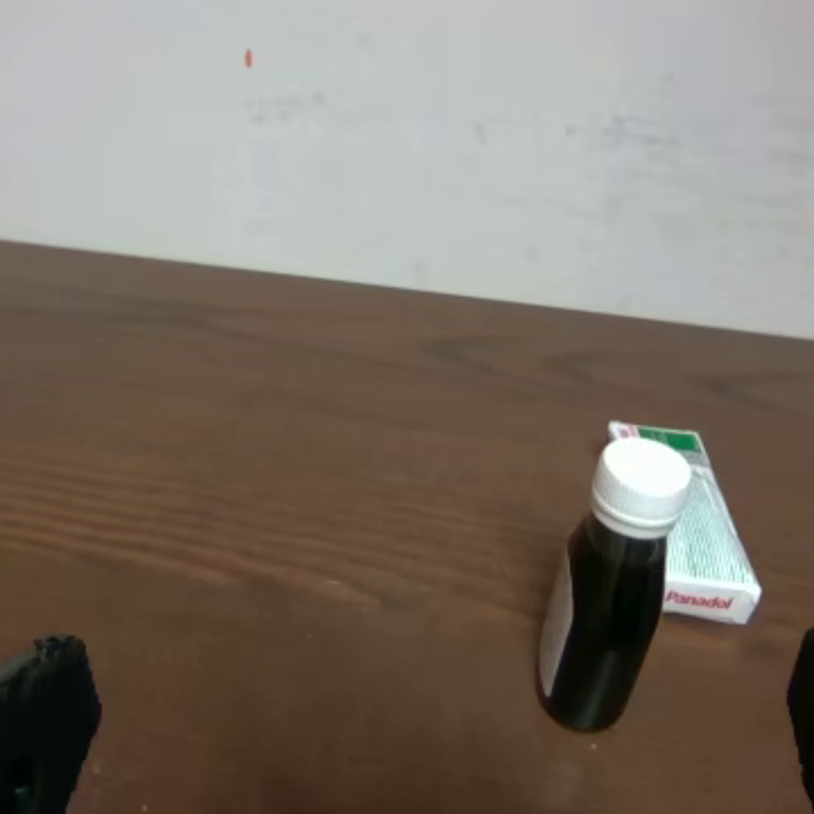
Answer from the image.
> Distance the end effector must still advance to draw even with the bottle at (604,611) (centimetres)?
About 12.1 centimetres along the axis.
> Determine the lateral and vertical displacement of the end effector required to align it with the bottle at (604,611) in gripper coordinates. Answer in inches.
Go 2.4 inches to the right and 3.9 inches down.
